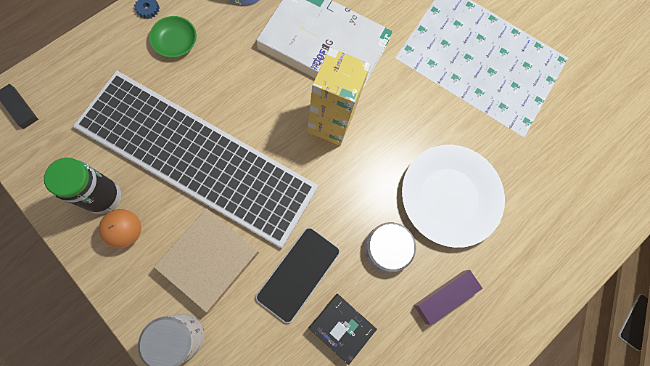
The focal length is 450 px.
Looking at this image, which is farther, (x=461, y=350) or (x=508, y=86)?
(x=508, y=86)

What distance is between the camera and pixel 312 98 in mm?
694

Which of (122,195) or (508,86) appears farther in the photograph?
(508,86)

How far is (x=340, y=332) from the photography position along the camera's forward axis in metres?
0.73

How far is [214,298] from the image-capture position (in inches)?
28.66

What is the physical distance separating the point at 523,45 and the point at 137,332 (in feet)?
2.99

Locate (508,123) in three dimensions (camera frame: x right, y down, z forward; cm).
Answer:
(36.1, -11.6, 87.7)

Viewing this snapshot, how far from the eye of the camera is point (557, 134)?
0.88 m

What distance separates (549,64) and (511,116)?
0.485ft

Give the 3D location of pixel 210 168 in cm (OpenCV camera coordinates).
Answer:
(-20.4, -2.5, 79.4)

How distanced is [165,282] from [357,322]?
329 mm

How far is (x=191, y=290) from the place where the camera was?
2.389 ft

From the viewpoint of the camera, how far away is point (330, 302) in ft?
2.44

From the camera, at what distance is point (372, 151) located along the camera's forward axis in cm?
84.3

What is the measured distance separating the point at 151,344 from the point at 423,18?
0.78m

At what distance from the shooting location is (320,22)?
2.841ft

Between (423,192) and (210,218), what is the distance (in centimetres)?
38.5

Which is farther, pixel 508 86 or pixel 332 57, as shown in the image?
pixel 508 86

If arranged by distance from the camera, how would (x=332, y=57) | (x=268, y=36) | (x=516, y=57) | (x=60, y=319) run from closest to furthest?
(x=332, y=57) → (x=268, y=36) → (x=516, y=57) → (x=60, y=319)

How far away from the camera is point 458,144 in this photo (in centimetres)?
85.9

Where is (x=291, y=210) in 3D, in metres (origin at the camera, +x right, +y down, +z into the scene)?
(-0.058, 0.049, 0.790)

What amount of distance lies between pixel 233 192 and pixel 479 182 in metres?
0.45

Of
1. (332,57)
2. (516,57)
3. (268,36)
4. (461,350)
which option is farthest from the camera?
(516,57)
